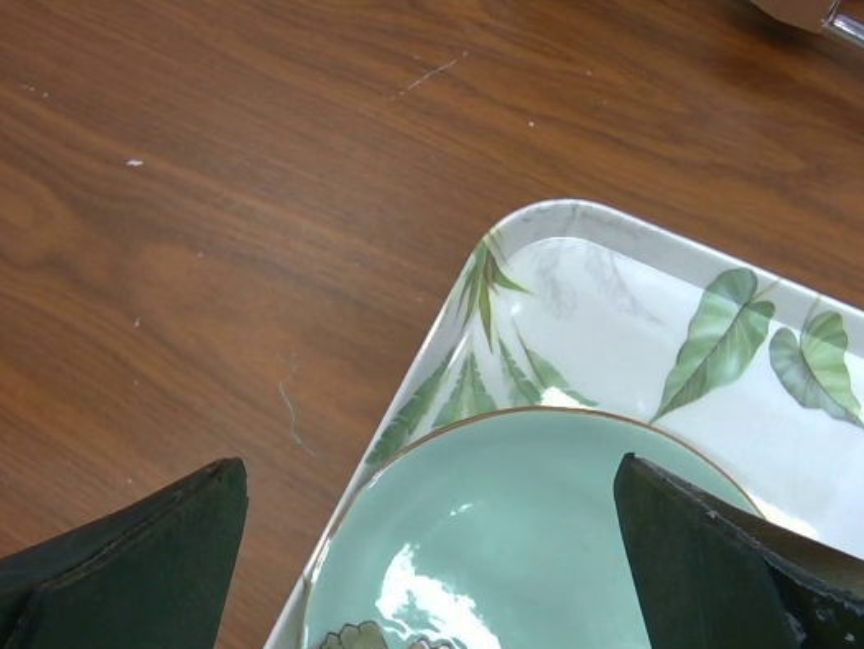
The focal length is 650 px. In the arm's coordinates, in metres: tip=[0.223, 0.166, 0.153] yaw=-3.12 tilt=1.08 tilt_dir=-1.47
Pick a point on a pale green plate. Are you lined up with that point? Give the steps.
Pale green plate: at (478, 641)
Where the gripper would land, going straight down: (476, 493)
Gap right in the picture ≈ 0.000 m
Gap up in the picture ≈ -0.060 m
Picture right, in the arm's axes = (cos(yaw), sin(yaw)) = (cos(-3.12), sin(-3.12)) = (-1.000, -0.022)
Picture up, in the arm's axes = (-sin(yaw), cos(yaw)) = (0.022, -1.000)
Move = gap right * picture right + gap up * picture up = 0.000 * (-1.000, -0.022) + (-0.060) * (0.022, -1.000) = (-0.001, 0.060) m
New position = tip + move = (0.223, 0.166) + (-0.001, 0.060) = (0.222, 0.226) m
Distance to move = sqrt((-0.001)^2 + 0.060^2) = 0.060 m
Lined up (within 0.02 m)? 0.060 >= 0.02, so no
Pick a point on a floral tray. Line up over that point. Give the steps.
Floral tray: at (580, 307)
Where the gripper would land, going straight down: (476, 493)
Gap right in the picture ≈ 0.047 m
Gap up in the picture ≈ 0.082 m
Picture right, in the arm's axes = (cos(yaw), sin(yaw)) = (cos(-3.12), sin(-3.12)) = (-1.000, -0.022)
Picture up, in the arm's axes = (-sin(yaw), cos(yaw)) = (0.022, -1.000)
Move = gap right * picture right + gap up * picture up = 0.047 * (-1.000, -0.022) + 0.082 * (0.022, -1.000) = (-0.045, -0.083) m
New position = tip + move = (0.223, 0.166) + (-0.045, -0.083) = (0.178, 0.083) m
Distance to move = sqrt((-0.045)^2 + (-0.083)^2) = 0.094 m
Already lined up (within 0.02 m)? 0.094 >= 0.02, so no
